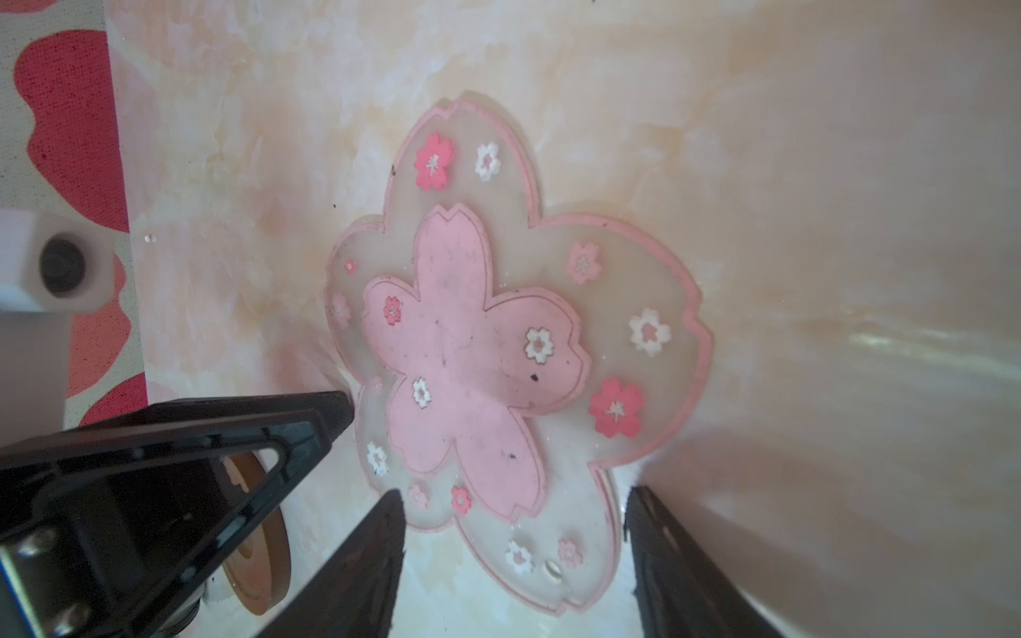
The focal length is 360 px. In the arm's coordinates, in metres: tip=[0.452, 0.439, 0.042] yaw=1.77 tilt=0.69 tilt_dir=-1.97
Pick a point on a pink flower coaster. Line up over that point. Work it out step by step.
Pink flower coaster: pixel (522, 386)
Spot straight below the gripper: (549, 470)
Offset right in the image ≈ -0.008 m
Offset up in the image ≈ 0.024 m
Image right, in the arm's axes = (cos(yaw), sin(yaw)) = (cos(1.77), sin(1.77)) = (-0.198, 0.980)
Image up, in the arm's axes = (-sin(yaw), cos(yaw)) = (-0.980, -0.198)
Move = offset right × image right + offset up × image up = -0.008 × (-0.198, 0.980) + 0.024 × (-0.980, -0.198) = (-0.022, -0.013) m
Goal = tip + move = (0.452, 0.439) + (-0.022, -0.013) = (0.430, 0.426) m
Distance to move = √((-0.022)² + (-0.013)²) = 0.026 m
Lined up already (within 0.02 m)? 0.026 ≥ 0.02, so no
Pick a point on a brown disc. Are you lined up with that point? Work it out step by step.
Brown disc: pixel (257, 568)
Spot straight below the gripper: (549, 470)
Offset right in the image ≈ -0.216 m
Offset up in the image ≈ -0.129 m
Image right, in the arm's axes = (cos(yaw), sin(yaw)) = (cos(1.77), sin(1.77)) = (-0.198, 0.980)
Image up, in the arm's axes = (-sin(yaw), cos(yaw)) = (-0.980, -0.198)
Move = offset right × image right + offset up × image up = -0.216 × (-0.198, 0.980) + (-0.129) × (-0.980, -0.198) = (0.169, -0.186) m
Goal = tip + move = (0.452, 0.439) + (0.169, -0.186) = (0.621, 0.253) m
Distance to move = √(0.169² + (-0.186)²) = 0.251 m
Lined up (within 0.02 m)? 0.251 ≥ 0.02, so no
